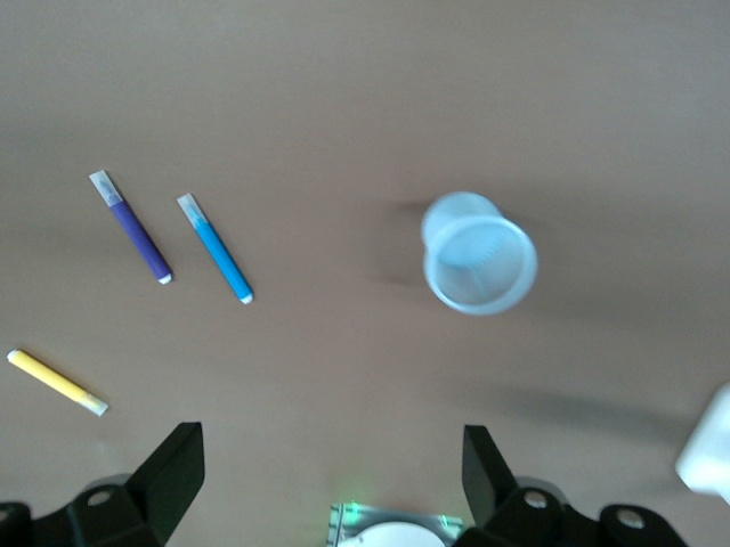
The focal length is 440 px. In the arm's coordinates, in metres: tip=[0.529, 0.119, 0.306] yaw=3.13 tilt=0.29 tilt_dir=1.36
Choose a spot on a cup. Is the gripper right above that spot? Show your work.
Cup: at (480, 261)
Where the gripper would land: (371, 213)
Error right in the picture ≈ 0.114 m
Error up in the picture ≈ -0.049 m
Picture right, in the arm's axes = (cos(yaw), sin(yaw)) = (cos(3.13), sin(3.13)) = (-1.000, 0.012)
Picture up, in the arm's axes = (-sin(yaw), cos(yaw)) = (-0.012, -1.000)
Move = error right · picture right + error up · picture up = 0.114 · (-1.000, 0.012) + (-0.049) · (-0.012, -1.000) = (-0.113, 0.050) m
New position = tip + move = (0.529, 0.119) + (-0.113, 0.050) = (0.416, 0.169) m
Length of the move = √((-0.113)² + 0.050²) = 0.124 m
Lined up (within 0.02 m)? 0.124 ≥ 0.02, so no
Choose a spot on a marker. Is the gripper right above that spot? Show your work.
Marker: at (99, 179)
Where the gripper would land: (371, 213)
Error right in the picture ≈ -0.276 m
Error up in the picture ≈ 0.038 m
Picture right, in the arm's axes = (cos(yaw), sin(yaw)) = (cos(3.13), sin(3.13)) = (-1.000, 0.012)
Picture up, in the arm's axes = (-sin(yaw), cos(yaw)) = (-0.012, -1.000)
Move = error right · picture right + error up · picture up = -0.276 · (-1.000, 0.012) + 0.038 · (-0.012, -1.000) = (0.276, -0.041) m
New position = tip + move = (0.529, 0.119) + (0.276, -0.041) = (0.805, 0.078) m
Length of the move = √(0.276² + (-0.041)²) = 0.279 m
Lined up (within 0.02 m)? 0.279 ≥ 0.02, so no
